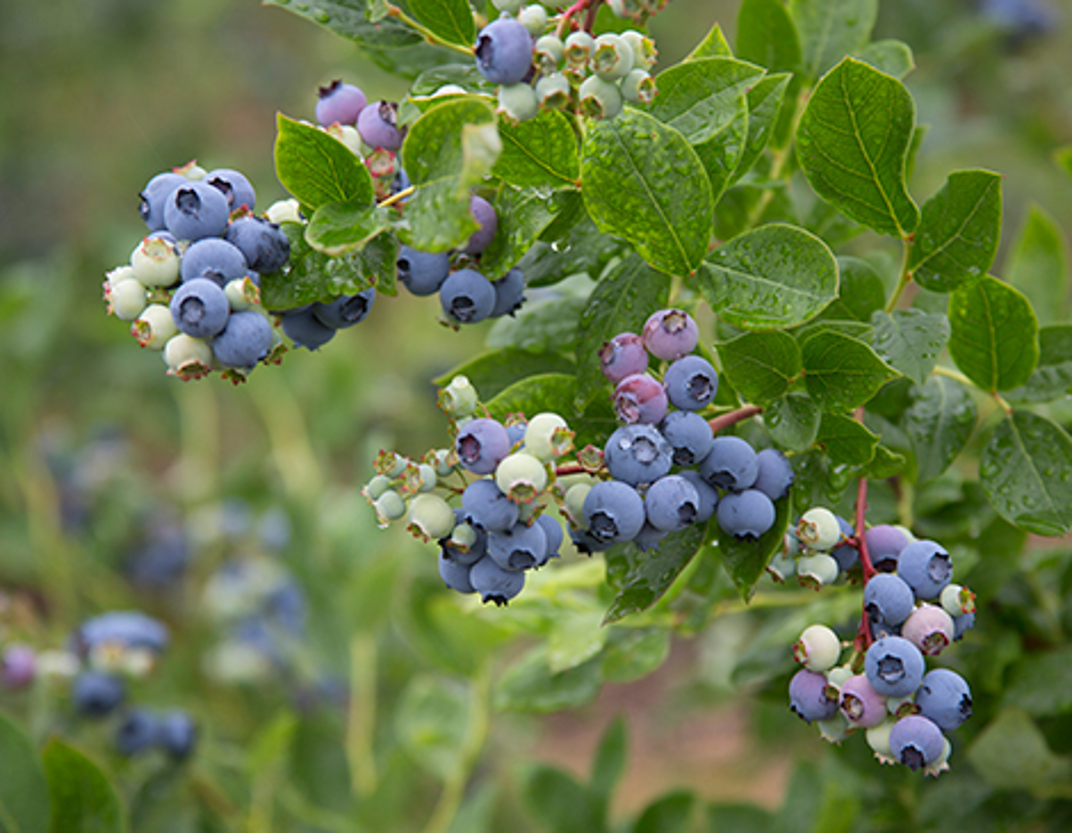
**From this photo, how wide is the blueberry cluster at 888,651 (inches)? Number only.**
1.7

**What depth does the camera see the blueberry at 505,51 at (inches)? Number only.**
13.3

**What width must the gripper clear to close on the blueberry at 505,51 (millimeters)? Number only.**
15

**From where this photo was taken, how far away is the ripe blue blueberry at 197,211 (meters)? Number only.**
0.356

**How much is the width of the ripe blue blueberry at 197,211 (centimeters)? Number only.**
1.5

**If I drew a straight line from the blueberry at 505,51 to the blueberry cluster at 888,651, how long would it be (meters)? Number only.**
0.166

